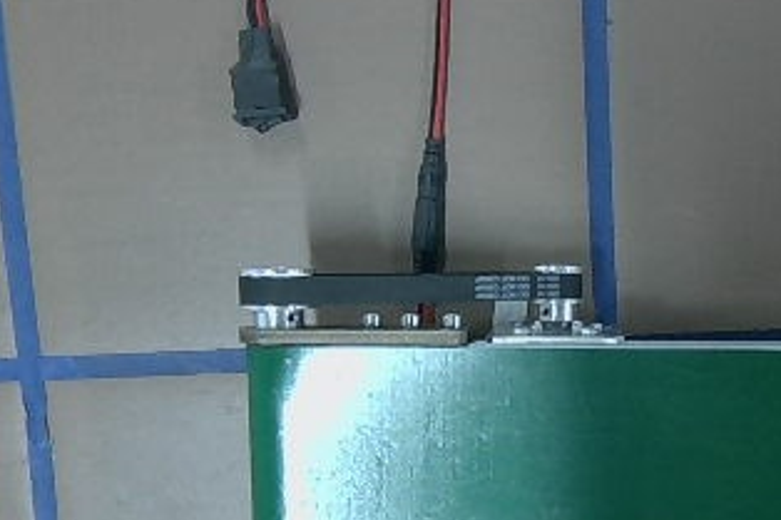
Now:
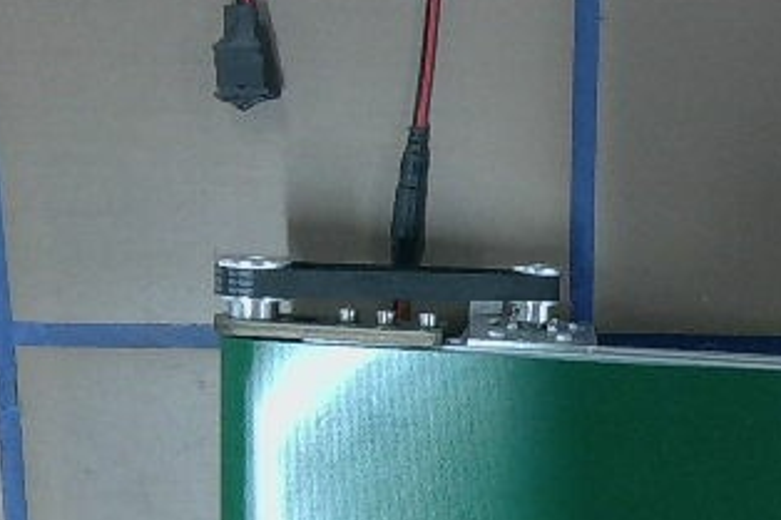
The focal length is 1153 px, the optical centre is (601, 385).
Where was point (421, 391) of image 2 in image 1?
[449, 390]
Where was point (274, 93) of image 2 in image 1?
[292, 113]
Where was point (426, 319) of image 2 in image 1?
[451, 320]
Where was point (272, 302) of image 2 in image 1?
[296, 310]
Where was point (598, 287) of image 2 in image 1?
[621, 287]
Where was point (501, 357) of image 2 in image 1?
[527, 351]
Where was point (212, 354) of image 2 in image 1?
[239, 376]
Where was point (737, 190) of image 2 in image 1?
[754, 184]
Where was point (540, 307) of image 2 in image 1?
[564, 305]
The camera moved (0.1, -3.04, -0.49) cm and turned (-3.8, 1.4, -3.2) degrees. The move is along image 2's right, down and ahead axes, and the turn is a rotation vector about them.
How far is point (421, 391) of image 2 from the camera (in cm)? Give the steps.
Same point in image 1: (449, 390)
Lens distortion: small
Without the rotation = (449, 390) rotated by (3.8, -1.4, 3.2) degrees = (422, 304)
Disparity in y = 304 - 391 = -87 px
Pixels from centre = 304 - 385 = -81 px
Depth = (focal length * move down - pixels from centre * move ahead) / disparity = (1153 * (-3.04) - (-81) * (-0.49)) / (-87) = (-3505.12 - 39.69) / (-87) = -3544.81 / (-87) = 40.7 cm
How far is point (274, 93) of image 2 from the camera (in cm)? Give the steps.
Same point in image 1: (292, 113)
Lens distortion: small
Without the rotation = (292, 113) rotated by (3.8, -1.4, 3.2) degrees = (274, 11)
Disparity in y = 11 - 93 = -82 px
Pixels from centre = 11 - 385 = -374 px
Depth = (focal length * move down - pixels from centre * move ahead) / disparity = (1153 * (-3.04) - (-374) * (-0.49)) / (-82) = (-3505.12 - 183.26) / (-82) = -3688.38 / (-82) = 45.0 cm
